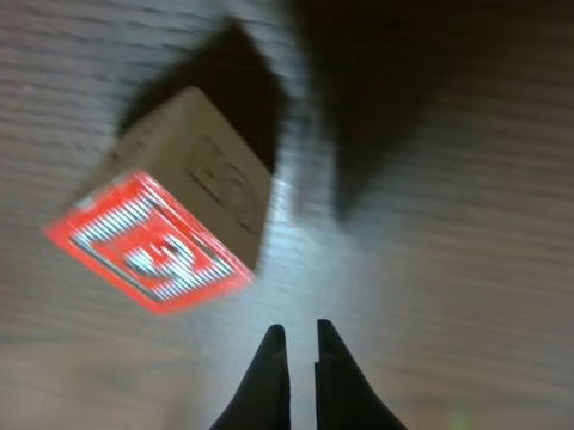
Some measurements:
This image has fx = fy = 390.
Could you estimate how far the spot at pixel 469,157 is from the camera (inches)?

around 3.5 inches

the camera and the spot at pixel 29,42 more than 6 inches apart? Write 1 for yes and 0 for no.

0

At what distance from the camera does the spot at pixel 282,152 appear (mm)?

around 92 millimeters

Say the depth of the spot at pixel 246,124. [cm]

around 8.8 centimeters

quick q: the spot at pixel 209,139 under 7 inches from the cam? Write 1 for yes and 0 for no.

1

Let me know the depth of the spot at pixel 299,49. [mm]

around 76 millimeters

